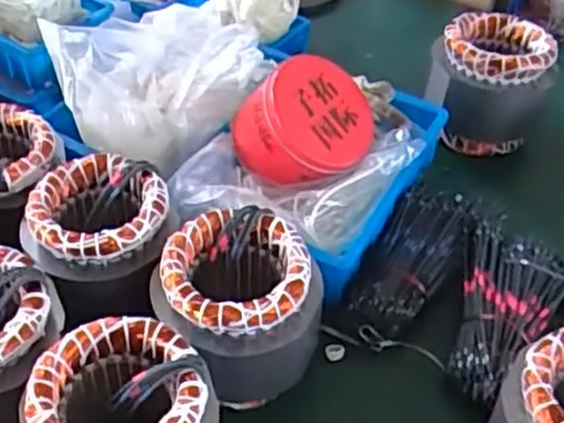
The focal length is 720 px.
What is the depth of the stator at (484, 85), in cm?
92.7
